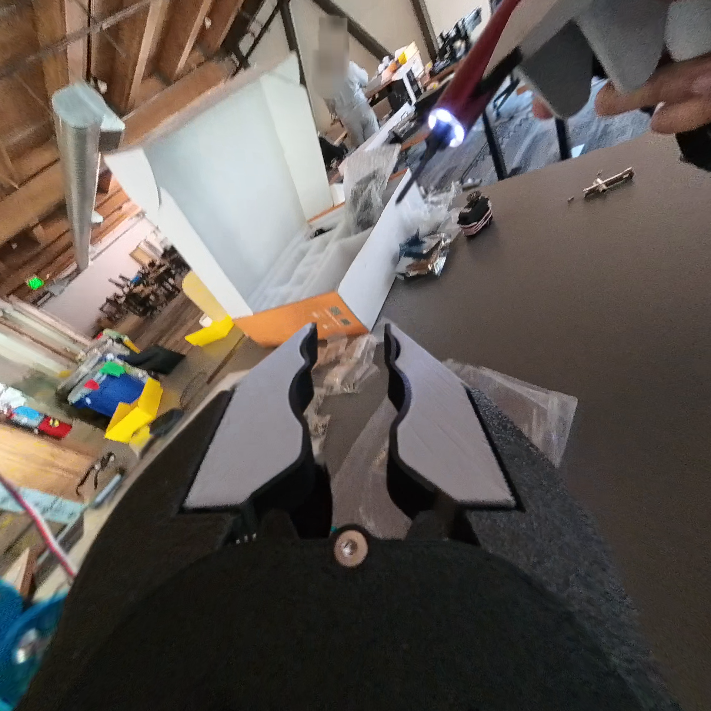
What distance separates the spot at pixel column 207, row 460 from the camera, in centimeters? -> Estimated at 7.1 cm.
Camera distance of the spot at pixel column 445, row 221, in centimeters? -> Estimated at 50.7 cm.
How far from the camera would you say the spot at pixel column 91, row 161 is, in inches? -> 157.6 in, roughly.
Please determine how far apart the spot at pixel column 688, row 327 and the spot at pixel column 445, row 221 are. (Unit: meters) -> About 0.367 m.
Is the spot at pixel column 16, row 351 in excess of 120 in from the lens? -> yes
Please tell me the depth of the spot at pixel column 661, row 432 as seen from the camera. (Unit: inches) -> I'd estimate 7.6 in.
